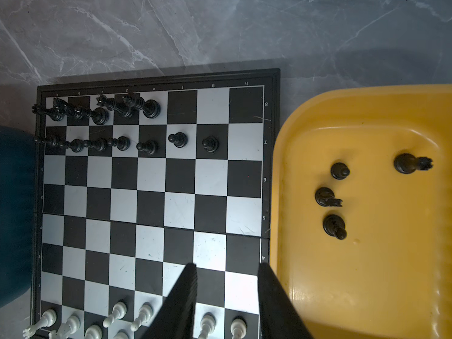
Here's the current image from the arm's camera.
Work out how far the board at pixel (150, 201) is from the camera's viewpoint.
23.3cm.
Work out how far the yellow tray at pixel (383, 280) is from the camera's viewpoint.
19.4cm.
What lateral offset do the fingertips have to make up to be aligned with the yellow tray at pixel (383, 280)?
Right by 15.1cm.
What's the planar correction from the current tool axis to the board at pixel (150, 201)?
Left by 8.4cm, down by 6.0cm.
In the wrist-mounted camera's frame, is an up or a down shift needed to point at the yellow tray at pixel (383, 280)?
Down.
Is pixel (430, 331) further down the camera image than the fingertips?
Yes.
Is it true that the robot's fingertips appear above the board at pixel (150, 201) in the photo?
No.
